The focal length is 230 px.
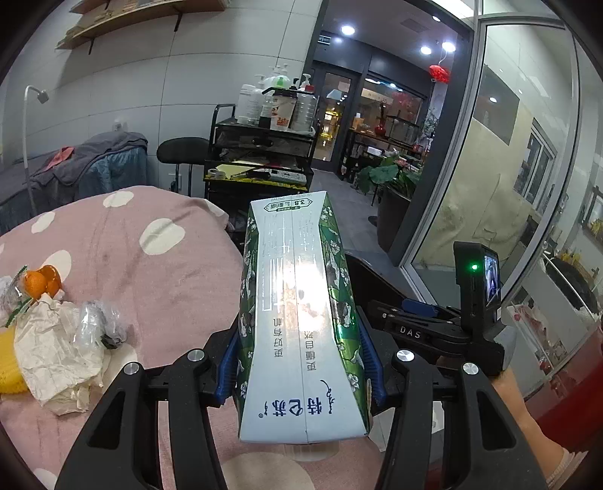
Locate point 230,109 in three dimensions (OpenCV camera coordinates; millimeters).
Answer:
(-370, -731, 976)

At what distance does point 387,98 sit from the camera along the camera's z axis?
11.416ft

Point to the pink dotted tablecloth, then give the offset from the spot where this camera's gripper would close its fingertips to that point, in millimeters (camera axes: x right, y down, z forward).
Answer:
(150, 271), offset (-185, -12, 108)

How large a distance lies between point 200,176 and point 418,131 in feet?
14.271

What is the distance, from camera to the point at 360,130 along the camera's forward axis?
3.717 meters

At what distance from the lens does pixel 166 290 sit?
22.2 centimetres

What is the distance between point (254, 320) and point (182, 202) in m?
0.350

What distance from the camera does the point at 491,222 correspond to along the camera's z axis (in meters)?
1.534

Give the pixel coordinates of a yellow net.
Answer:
[7,362]

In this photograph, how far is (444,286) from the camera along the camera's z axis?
4.940 ft

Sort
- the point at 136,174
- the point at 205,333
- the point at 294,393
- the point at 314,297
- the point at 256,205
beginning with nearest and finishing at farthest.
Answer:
1. the point at 294,393
2. the point at 314,297
3. the point at 256,205
4. the point at 205,333
5. the point at 136,174

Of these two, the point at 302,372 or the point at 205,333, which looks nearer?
the point at 302,372

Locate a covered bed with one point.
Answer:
[86,165]

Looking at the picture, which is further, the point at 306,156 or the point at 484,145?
the point at 484,145

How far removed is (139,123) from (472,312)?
59.87 inches

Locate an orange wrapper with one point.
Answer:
(37, 280)

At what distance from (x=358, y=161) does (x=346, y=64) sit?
6.206 ft

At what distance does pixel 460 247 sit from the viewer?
16.9 cm

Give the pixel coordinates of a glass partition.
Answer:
(509, 170)

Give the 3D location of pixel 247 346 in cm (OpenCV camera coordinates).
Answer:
(-2.1, 3.5, 8.1)

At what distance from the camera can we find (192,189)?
1.061m

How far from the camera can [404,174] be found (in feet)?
6.439
